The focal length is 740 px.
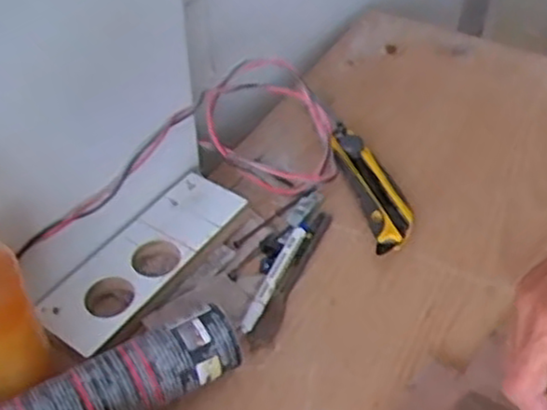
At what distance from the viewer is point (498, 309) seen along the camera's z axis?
1.814 feet

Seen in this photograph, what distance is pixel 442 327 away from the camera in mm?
547

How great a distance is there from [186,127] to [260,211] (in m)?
0.098

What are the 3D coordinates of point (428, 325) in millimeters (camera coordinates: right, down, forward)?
(115, 89, 550)

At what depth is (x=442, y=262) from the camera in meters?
0.590

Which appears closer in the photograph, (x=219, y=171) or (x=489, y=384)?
(x=489, y=384)

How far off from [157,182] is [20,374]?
0.192 meters

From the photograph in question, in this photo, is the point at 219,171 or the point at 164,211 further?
the point at 219,171

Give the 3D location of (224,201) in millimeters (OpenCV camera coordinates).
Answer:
(-40, -3, 607)

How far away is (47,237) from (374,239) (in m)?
0.257

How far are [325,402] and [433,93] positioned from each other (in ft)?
1.235

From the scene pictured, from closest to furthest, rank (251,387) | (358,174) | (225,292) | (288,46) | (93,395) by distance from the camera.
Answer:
(93,395)
(251,387)
(225,292)
(358,174)
(288,46)

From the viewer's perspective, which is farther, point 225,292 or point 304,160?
point 304,160

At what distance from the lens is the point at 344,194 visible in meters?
0.635

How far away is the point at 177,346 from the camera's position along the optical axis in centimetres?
48.1

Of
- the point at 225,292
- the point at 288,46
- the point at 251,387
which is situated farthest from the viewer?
the point at 288,46

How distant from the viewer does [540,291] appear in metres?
0.408

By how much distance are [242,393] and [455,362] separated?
0.490ft

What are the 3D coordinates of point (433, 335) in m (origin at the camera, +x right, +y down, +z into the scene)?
(0.117, 0.096, 0.542)

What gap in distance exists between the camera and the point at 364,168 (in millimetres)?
658

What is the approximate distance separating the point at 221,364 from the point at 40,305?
150 millimetres

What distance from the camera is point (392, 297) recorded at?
56.7 cm

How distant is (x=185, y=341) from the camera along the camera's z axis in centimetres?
48.4
